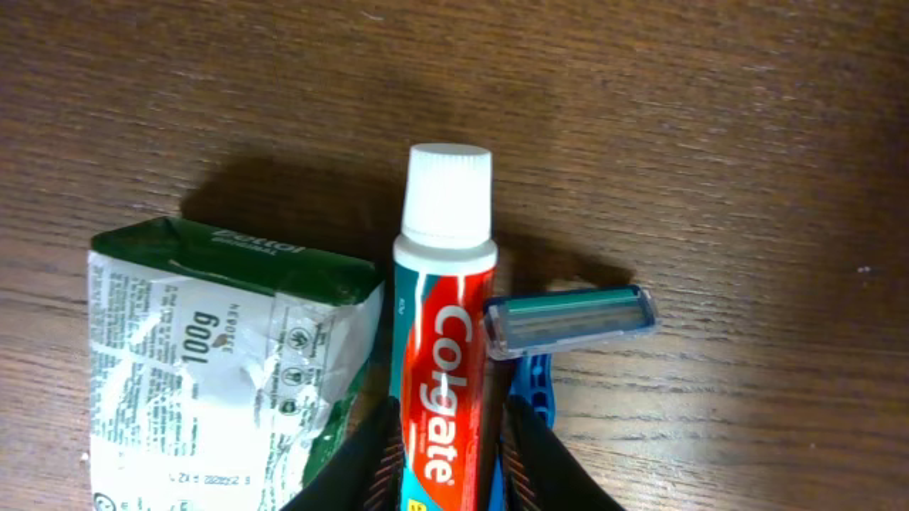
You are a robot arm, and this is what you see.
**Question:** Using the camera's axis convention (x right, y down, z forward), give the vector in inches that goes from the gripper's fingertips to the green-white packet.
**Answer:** (-1.6, -0.9, -0.4)

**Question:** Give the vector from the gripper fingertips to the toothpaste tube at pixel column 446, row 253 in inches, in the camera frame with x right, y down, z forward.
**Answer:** (0.0, -1.4, -0.3)

